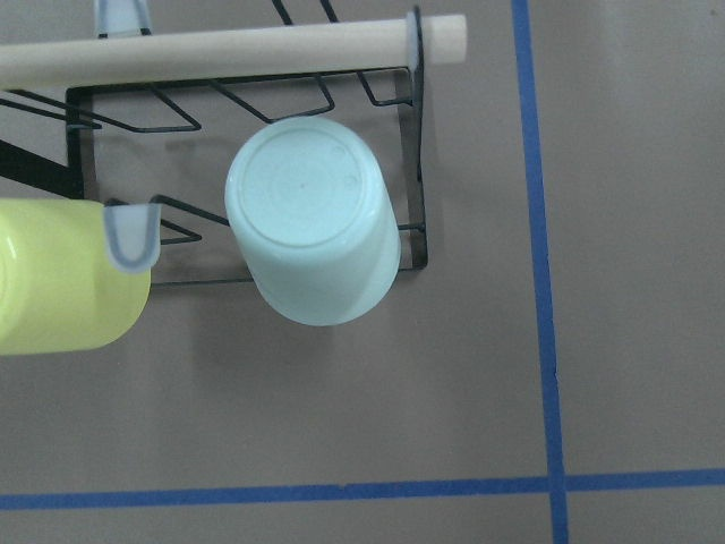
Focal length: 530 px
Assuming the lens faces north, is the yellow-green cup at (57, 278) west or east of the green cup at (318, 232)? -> west
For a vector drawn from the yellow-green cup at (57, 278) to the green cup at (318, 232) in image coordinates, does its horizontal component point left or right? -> right
